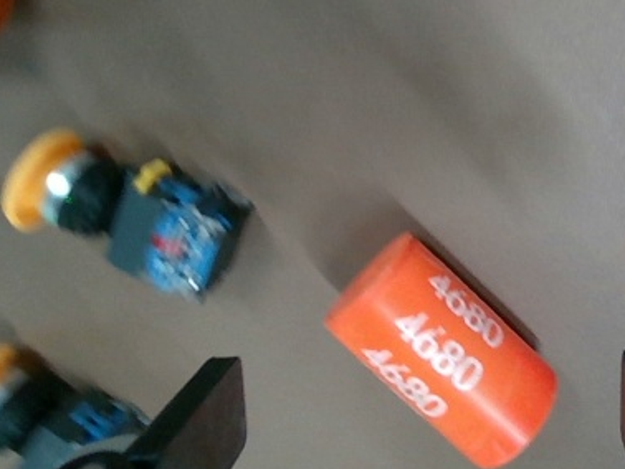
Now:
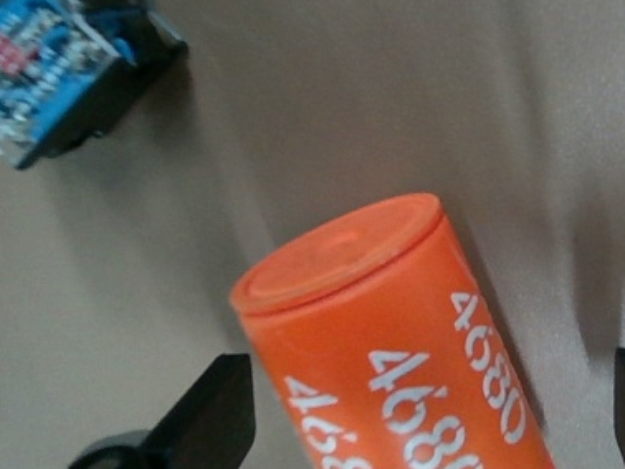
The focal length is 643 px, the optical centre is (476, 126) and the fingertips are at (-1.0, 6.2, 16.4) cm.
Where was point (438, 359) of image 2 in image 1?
[433, 314]
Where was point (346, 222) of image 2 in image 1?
[370, 265]
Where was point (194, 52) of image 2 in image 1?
[258, 206]
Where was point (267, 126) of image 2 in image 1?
[311, 230]
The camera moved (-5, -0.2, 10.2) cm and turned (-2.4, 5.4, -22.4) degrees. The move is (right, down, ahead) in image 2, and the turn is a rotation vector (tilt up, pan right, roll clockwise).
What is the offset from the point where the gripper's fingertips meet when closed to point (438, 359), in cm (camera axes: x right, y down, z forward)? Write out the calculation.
In image 1: (433, 314)
Lens distortion: small
Corrected for the turn = (433, 314) rotated by (2.4, -5.4, 22.4) degrees = (310, 246)
Shift in x = 310 - 438 = -128 px
Pixels from centre = 310 - 476 = -166 px
Depth = (focal length * move right - pixels from centre * move ahead) / shift = (643 * (-5) - (-166) * 10.2) / (-128) = (-3215 - (-1693.2)) / (-128) = -1521.8 / (-128) = 11.9 cm
Right of the camera = (x - centre x) * depth / focal length = (438 - 476) * 11.9 / 643 = -0.7 cm
Down from the camera = (y - centre y) * depth / focal length = (359 - 126) * 11.9 / 643 = 4.3 cm
Offset = (right, down, depth) - fingertips = (-0.7, 4.3, 11.9) - (-1.0, 6.2, 16.4) = (0.3, -1.9, -4.5) cm
Would the fingertips close on that exact spot? no
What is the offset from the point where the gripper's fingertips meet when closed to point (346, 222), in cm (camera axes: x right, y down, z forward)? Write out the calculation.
In image 1: (370, 265)
Lens distortion: small
Corrected for the turn = (370, 265) rotated by (2.4, -5.4, 22.4) degrees = (268, 177)
Shift in x = 268 - 346 = -78 px
Pixels from centre = 268 - 476 = -208 px
Depth = (focal length * move right - pixels from centre * move ahead) / shift = (643 * (-5) - (-208) * 10.2) / (-78) = (-3215 - (-2121.6)) / (-78) = -1093.4 / (-78) = 14.0 cm
Right of the camera = (x - centre x) * depth / focal length = (346 - 476) * 14.0 / 643 = -2.8 cm
Down from the camera = (y - centre y) * depth / focal length = (222 - 126) * 14.0 / 643 = 2.1 cm
Offset = (right, down, depth) - fingertips = (-2.8, 2.1, 14.0) - (-1.0, 6.2, 16.4) = (-1.8, -4.1, -2.4) cm
Would the fingertips close on that exact spot? no
